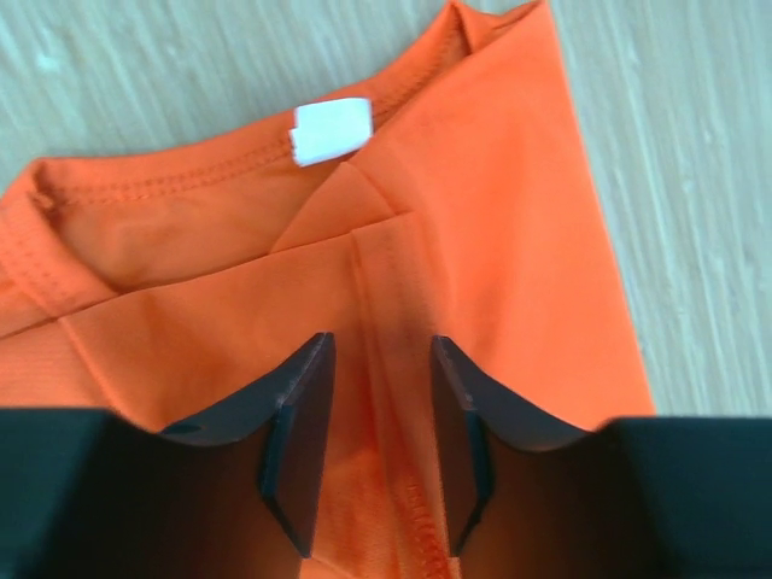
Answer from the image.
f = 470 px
Prompt: If the robot picked up the white tag, would it need to carry it left or right to reach the orange t-shirt near column 164, row 274?
Response: left

Prompt: If the orange t-shirt near column 164, row 274 were slid to the white tag, which way would it move in the image, down or up?
Response: up

Prompt: With the gripper camera view in mind, would the white tag be narrower than 34 mm? (yes/no)
Response: Yes

